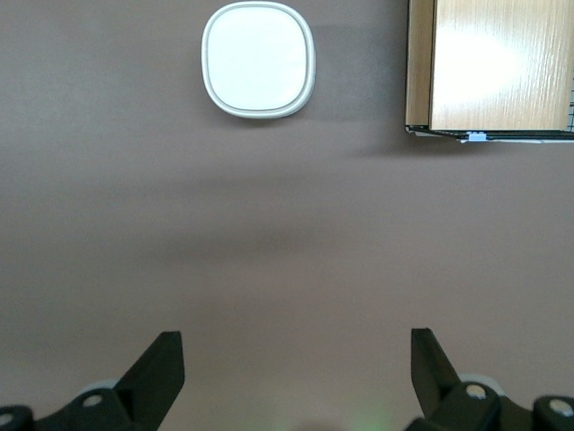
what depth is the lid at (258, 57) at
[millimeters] 454 millimeters
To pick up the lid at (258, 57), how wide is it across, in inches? 5.2 inches
